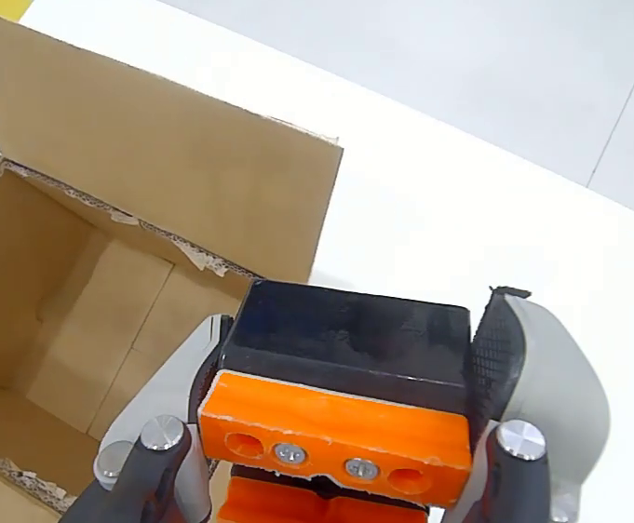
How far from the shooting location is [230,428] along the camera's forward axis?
0.302 ft

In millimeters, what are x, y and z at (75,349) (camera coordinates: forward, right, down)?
(504, -278, 108)

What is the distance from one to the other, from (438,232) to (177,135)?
0.312 metres

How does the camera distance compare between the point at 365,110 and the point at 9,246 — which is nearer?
the point at 9,246

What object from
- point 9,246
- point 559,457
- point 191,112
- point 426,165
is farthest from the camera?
point 426,165

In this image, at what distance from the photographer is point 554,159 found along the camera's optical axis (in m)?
1.180

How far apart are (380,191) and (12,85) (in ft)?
1.200

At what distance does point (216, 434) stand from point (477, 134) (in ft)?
4.102

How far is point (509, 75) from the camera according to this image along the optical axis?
1.249 meters

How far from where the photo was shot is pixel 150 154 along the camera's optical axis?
0.330 metres

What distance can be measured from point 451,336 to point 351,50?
133.3cm

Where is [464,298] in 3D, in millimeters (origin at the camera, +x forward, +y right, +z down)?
(494, 158, 47)

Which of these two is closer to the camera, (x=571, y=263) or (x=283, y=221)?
(x=283, y=221)

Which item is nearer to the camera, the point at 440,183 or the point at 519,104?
the point at 440,183

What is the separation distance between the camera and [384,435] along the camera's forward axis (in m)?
0.092

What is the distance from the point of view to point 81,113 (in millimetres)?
335

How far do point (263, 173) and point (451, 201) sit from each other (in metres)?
0.290

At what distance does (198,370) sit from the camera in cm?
10.5

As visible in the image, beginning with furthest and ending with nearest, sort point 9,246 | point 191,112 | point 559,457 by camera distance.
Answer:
point 9,246 → point 191,112 → point 559,457

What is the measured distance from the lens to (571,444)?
8.4 cm

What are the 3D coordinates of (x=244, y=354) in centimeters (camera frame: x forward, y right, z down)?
(10.4, -1.7, 2.3)

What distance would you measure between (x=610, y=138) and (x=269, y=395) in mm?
1367

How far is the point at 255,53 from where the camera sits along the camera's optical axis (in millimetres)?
590
